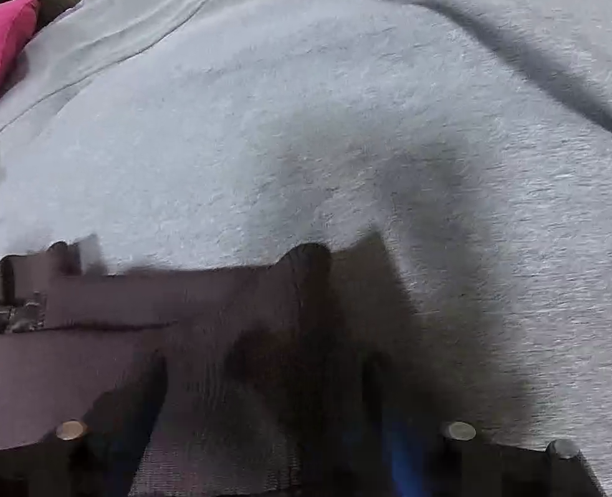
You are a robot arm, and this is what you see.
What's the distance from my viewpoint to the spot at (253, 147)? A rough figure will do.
186 millimetres

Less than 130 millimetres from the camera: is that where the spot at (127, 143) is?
no

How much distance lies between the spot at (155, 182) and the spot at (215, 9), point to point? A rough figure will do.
172 millimetres

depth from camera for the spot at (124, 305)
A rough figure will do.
170 millimetres

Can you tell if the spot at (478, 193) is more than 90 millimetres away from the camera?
yes

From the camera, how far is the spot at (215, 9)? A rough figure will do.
269 millimetres

